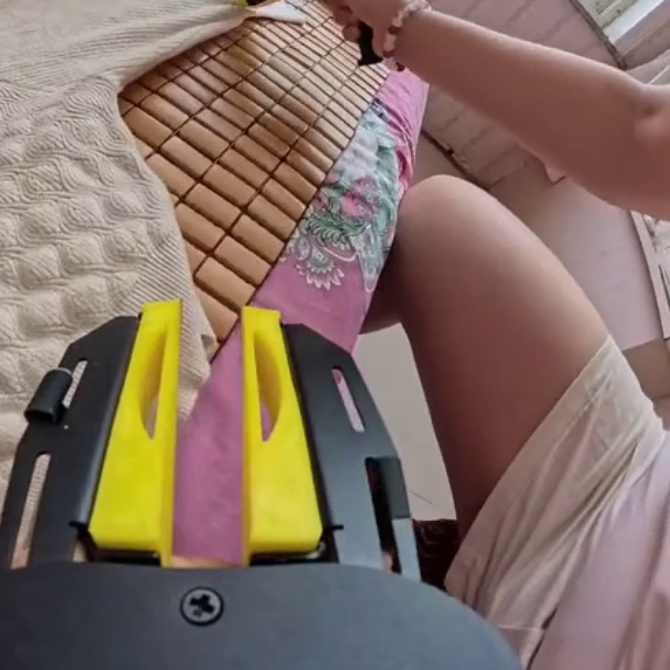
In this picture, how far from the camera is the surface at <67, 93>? 0.200 metres
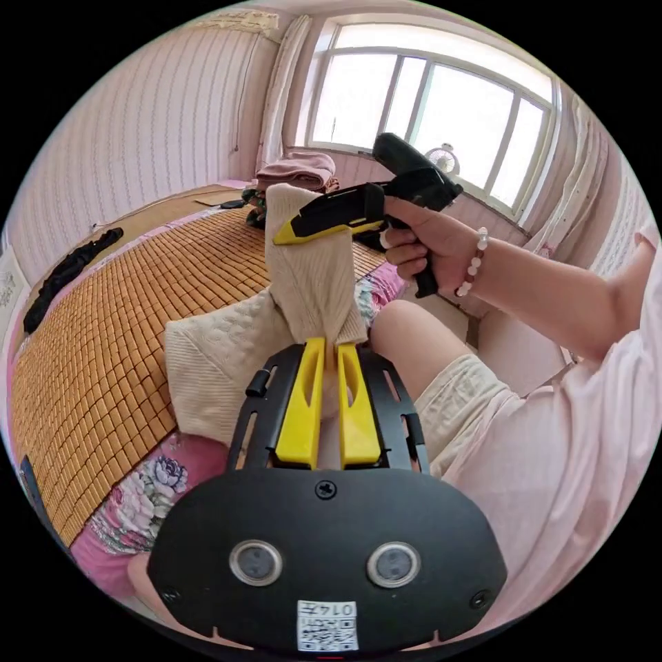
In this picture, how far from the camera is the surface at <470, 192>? 1.035 metres
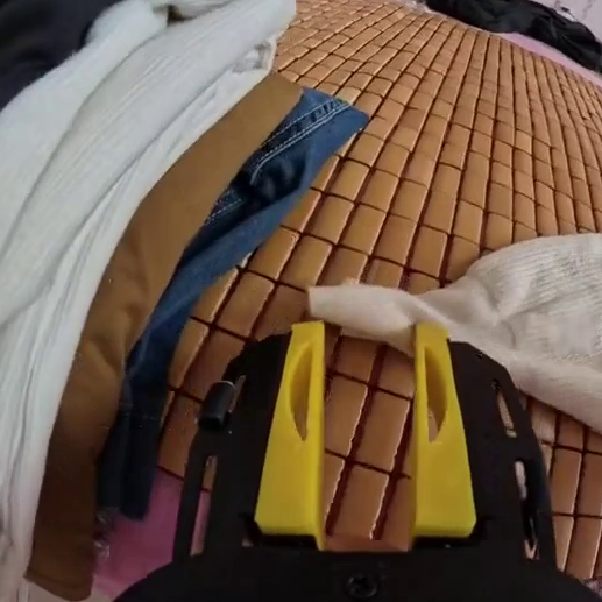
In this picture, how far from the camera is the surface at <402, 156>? 0.256 metres
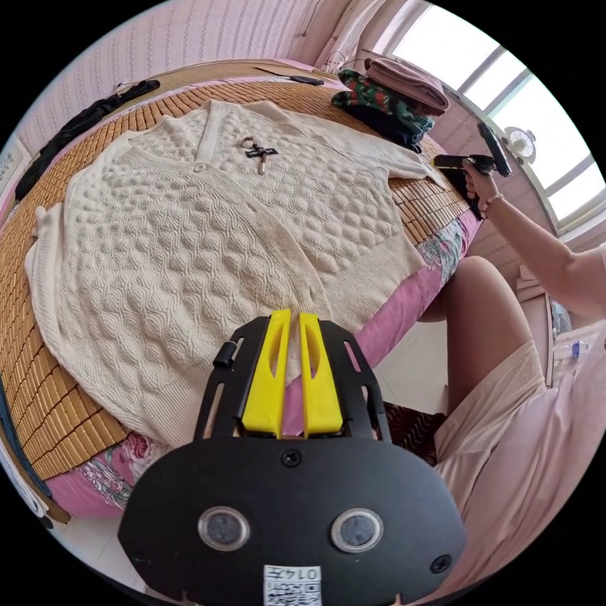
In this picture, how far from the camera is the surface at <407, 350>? 0.904 metres
